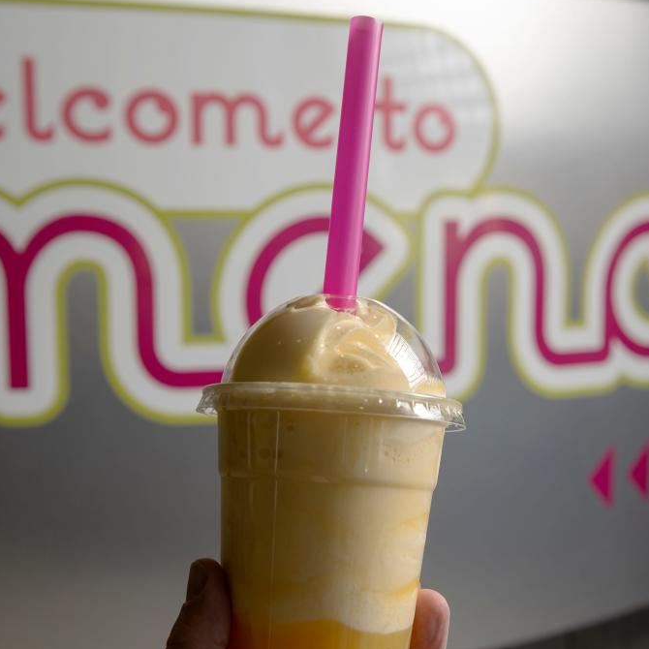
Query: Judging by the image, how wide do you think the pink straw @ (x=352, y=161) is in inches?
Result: 0.4
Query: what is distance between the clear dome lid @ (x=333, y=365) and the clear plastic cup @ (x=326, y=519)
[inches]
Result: 2.2
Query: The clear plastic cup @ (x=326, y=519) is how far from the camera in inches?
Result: 23.4
